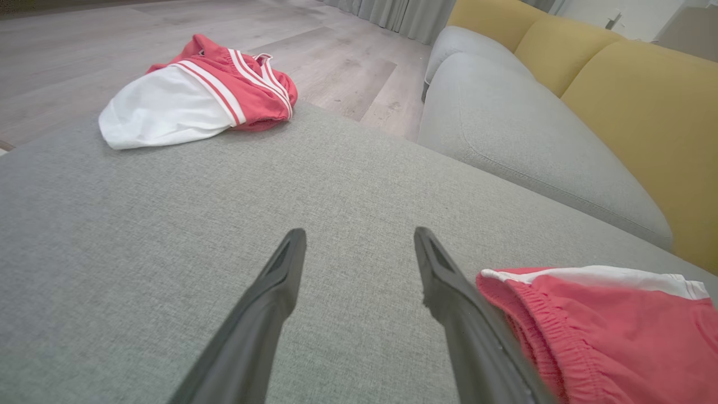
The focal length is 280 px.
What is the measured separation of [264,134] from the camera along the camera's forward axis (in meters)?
0.299

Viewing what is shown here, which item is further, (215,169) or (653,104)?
(653,104)

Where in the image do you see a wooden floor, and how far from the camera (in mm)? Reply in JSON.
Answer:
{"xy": [84, 44], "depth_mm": 1040}

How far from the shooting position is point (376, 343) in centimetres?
17.1

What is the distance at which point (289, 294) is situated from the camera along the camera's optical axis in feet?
0.264

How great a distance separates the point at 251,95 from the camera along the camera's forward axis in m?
0.287

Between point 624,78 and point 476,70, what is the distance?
558mm

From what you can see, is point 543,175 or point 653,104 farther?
point 653,104

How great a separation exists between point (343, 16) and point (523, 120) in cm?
300.8

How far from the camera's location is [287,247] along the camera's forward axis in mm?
93

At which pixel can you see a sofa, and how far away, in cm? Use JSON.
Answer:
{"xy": [504, 129], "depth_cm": 61.2}

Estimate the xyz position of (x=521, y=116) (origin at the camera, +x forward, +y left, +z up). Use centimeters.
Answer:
(70.3, -42.1, 25.6)

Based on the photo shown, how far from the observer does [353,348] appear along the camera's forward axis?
167mm

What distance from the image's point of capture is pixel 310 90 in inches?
51.92

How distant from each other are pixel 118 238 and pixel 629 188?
0.895m

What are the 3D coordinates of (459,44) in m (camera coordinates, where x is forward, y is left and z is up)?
(1.508, -0.558, 0.956)

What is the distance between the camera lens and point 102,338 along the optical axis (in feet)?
0.452

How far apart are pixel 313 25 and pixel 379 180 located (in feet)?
8.326

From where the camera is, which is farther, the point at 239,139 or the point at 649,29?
the point at 649,29
